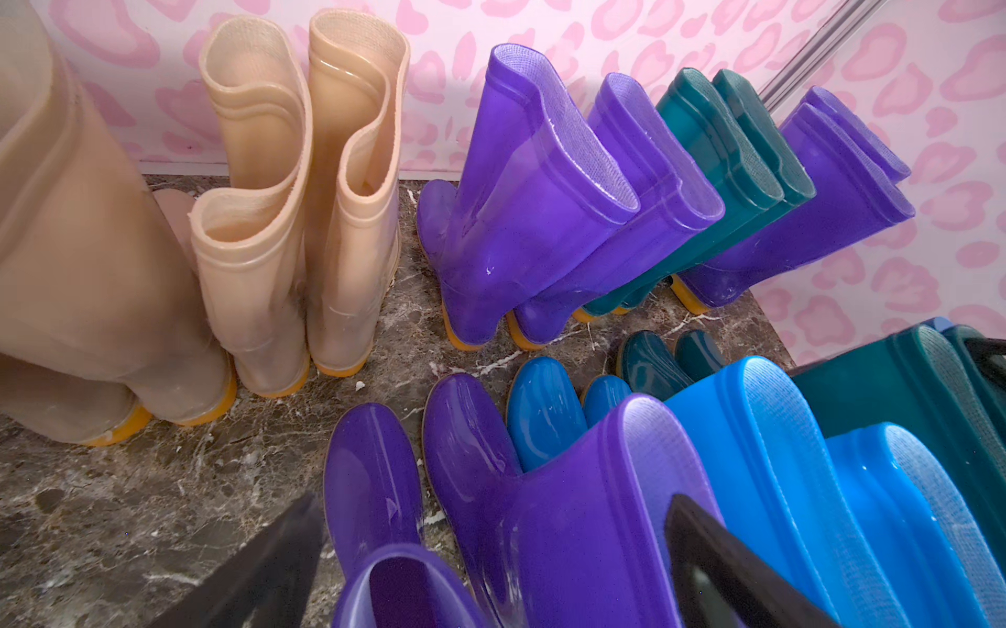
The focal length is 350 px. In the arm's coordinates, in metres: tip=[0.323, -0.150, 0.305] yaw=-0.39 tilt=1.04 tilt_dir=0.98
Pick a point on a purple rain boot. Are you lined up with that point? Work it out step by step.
Purple rain boot: at (543, 199)
Going straight down, the gripper lands at: (399, 529)
Error right in the picture: about 0.056 m
Error up in the picture: about 0.183 m
Picture right, in the arm's axes = (cos(yaw), sin(yaw)) = (cos(-0.39), sin(-0.39)) = (0.925, -0.380)
Picture up, in the arm's axes = (-sin(yaw), cos(yaw)) = (0.380, 0.925)
Move = error right * picture right + error up * picture up = 0.056 * (0.925, -0.380) + 0.183 * (0.380, 0.925) = (0.121, 0.148) m
New position = tip + move = (0.323, -0.150) + (0.121, 0.148) = (0.444, -0.002) m
Length of the move = sqrt(0.121^2 + 0.148^2) = 0.191 m
Lined up (within 0.02 m)? 0.191 >= 0.02, so no
